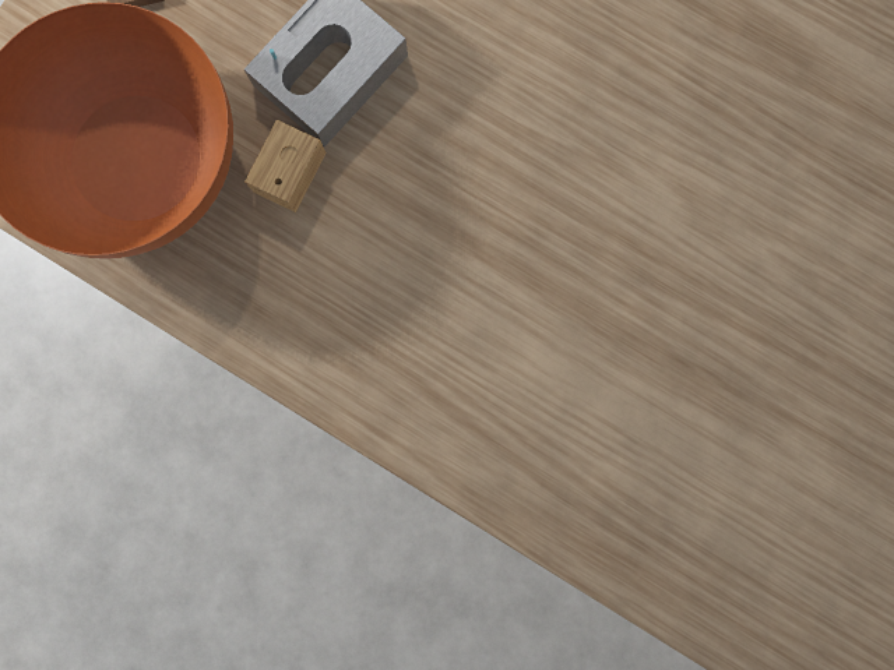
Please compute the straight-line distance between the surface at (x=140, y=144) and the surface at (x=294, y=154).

17.6 centimeters

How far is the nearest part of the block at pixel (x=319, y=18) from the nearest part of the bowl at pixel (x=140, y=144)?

3.2 centimeters

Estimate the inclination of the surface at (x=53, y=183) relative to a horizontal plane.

41 deg

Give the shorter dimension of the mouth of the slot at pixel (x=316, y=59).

3.8 centimeters

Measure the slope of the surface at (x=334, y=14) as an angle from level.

0 deg

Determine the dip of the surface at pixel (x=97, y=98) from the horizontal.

37 deg

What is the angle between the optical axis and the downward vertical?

6 deg

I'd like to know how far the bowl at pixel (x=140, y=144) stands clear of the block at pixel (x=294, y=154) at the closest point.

1.9 centimeters

